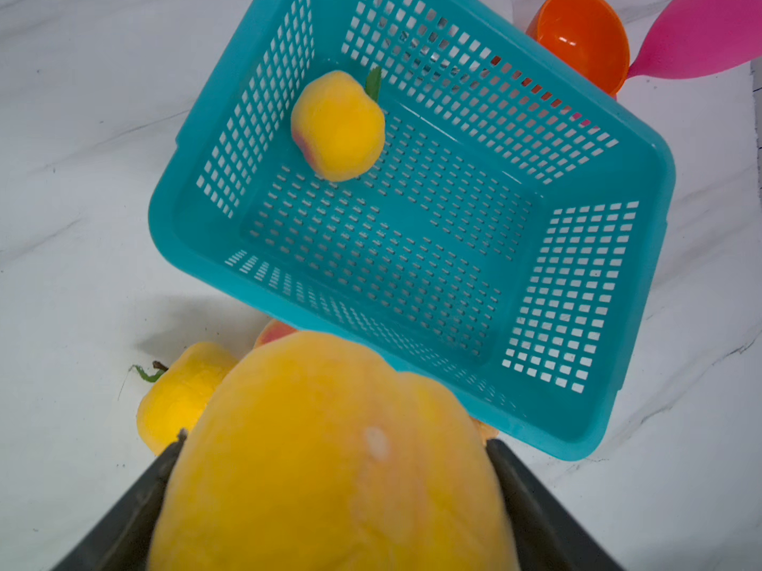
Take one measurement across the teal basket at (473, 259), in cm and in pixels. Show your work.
Actual size ≈ 35.0 cm
Edge pixels: (215, 67), (648, 289)
Size in pixels = √((648 − 215)² + (289 − 67)²) = 487 px
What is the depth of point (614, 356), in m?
0.268
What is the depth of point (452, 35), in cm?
28.2
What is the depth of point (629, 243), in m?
0.293
